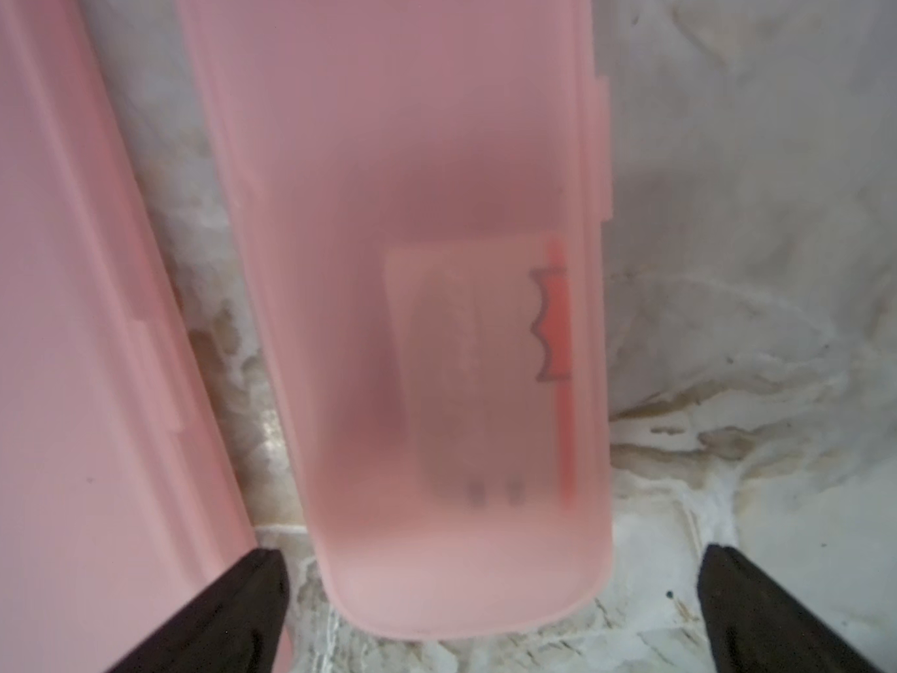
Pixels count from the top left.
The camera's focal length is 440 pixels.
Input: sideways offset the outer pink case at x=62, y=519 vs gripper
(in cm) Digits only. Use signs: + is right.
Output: -12.0
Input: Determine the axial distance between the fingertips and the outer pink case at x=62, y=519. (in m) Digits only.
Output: 0.022
